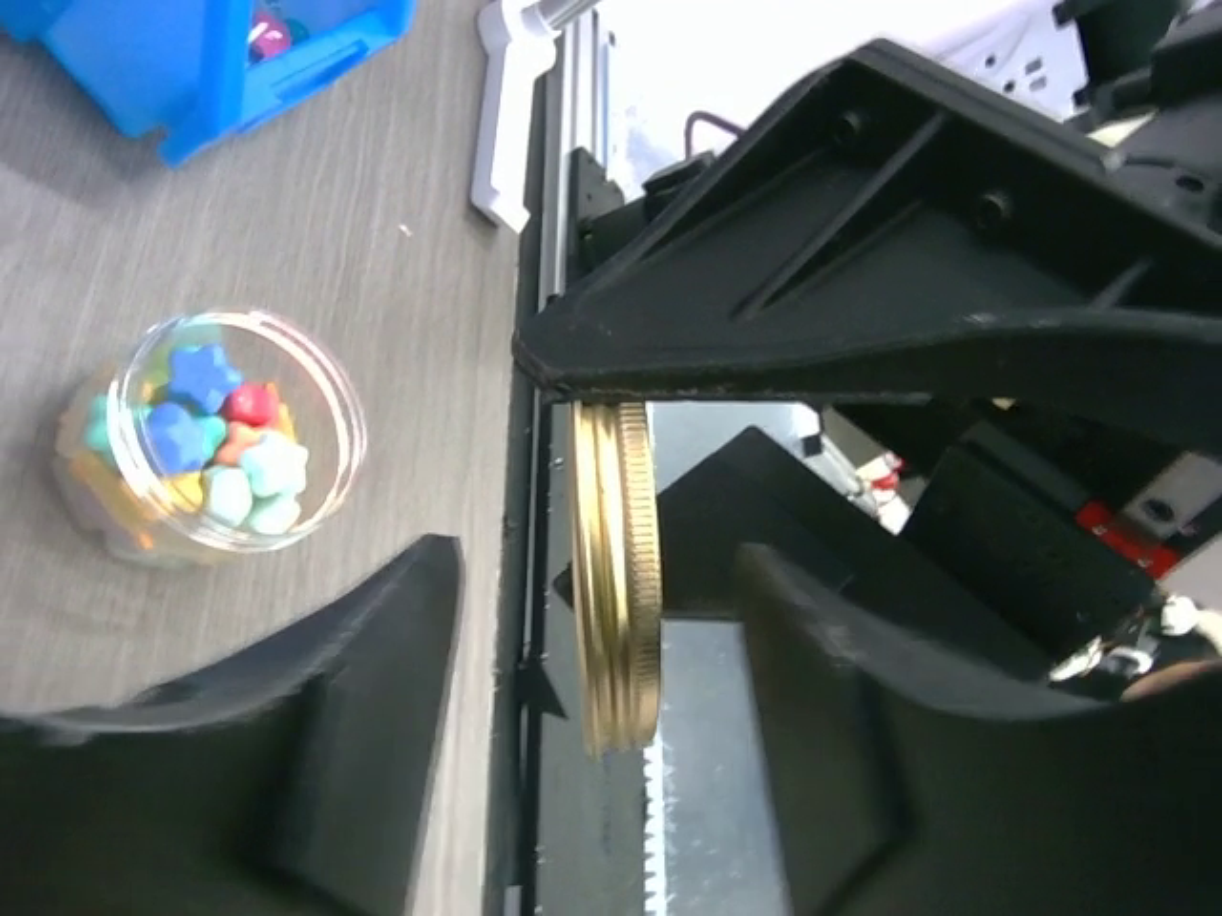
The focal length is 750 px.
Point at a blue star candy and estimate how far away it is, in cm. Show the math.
Pixel: (201, 373)
Edges: (204, 346), (204, 413)
Size in pixels = 413 - 346 = 67 px
Real size: about 2.3 cm
Depth = focal length * real size / size in pixels = 750 * 2.3 / 67 = 25.7 cm
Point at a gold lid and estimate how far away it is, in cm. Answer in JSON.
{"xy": [617, 554], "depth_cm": 11.1}
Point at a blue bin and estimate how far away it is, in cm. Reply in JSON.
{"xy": [163, 65], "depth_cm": 26.0}
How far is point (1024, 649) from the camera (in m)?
0.181
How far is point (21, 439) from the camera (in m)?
0.241
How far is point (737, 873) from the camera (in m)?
0.565
